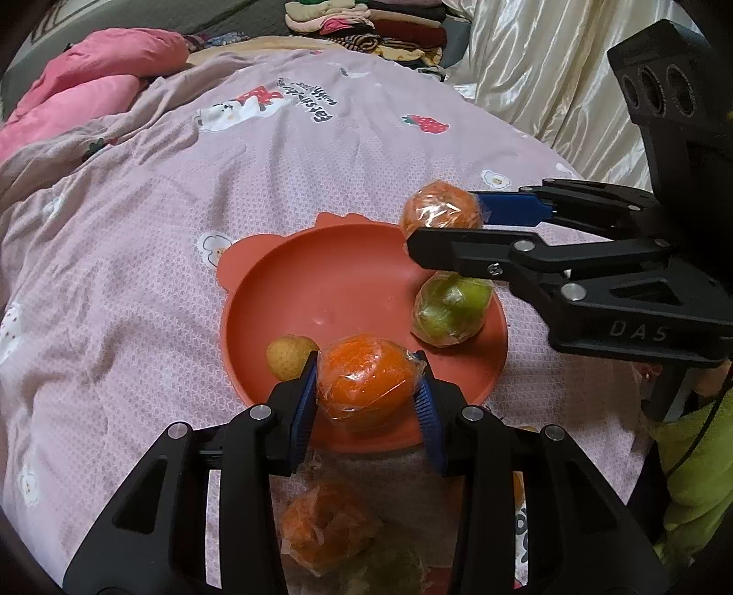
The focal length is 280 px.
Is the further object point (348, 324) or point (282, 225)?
point (282, 225)

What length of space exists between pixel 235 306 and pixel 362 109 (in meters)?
0.332

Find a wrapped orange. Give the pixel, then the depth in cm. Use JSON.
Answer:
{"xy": [364, 382], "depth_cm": 9.2}

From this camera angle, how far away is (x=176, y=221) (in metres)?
0.164

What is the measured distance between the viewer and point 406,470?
0.121 m

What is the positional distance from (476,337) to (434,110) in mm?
386

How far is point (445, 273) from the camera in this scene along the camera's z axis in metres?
0.152

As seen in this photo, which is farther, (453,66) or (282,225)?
(453,66)

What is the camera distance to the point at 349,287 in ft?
0.564

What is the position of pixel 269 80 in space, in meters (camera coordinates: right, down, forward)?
(-0.181, -0.398, 0.394)

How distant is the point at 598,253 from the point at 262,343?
149 mm

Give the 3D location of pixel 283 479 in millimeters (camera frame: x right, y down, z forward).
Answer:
(-39, 88, 108)

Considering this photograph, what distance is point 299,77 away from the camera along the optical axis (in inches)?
16.53

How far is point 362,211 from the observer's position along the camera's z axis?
0.210 metres

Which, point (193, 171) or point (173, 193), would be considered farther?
point (193, 171)

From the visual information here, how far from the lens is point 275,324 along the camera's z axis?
5.72 inches

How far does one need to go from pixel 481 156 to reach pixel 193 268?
1.039ft

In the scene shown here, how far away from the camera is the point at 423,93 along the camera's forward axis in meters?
0.427
